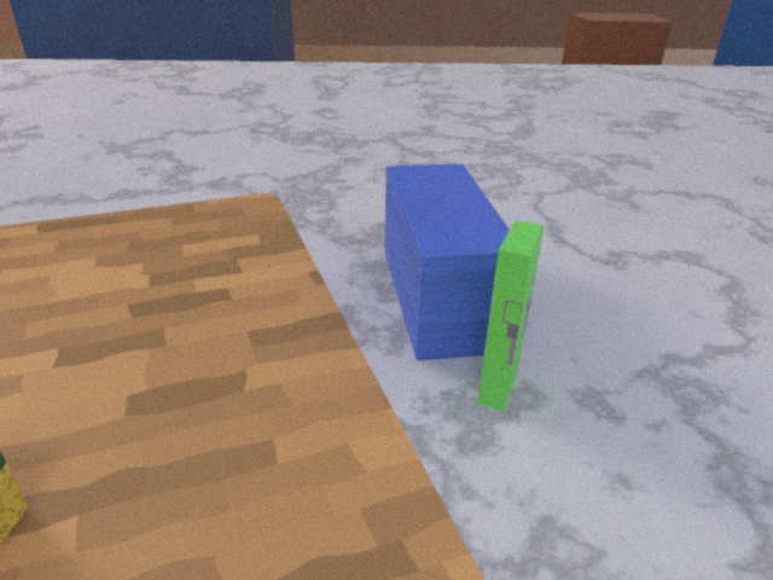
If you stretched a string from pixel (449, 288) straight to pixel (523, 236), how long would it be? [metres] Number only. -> 0.048
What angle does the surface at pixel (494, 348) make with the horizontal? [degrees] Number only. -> 90
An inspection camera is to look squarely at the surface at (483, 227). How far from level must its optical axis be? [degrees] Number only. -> 90
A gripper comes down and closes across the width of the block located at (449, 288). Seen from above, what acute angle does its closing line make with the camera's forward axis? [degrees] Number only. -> 82
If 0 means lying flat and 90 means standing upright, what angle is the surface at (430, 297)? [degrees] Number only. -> 90
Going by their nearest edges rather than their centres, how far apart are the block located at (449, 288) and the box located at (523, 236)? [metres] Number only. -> 0.009
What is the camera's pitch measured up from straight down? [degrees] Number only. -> 57
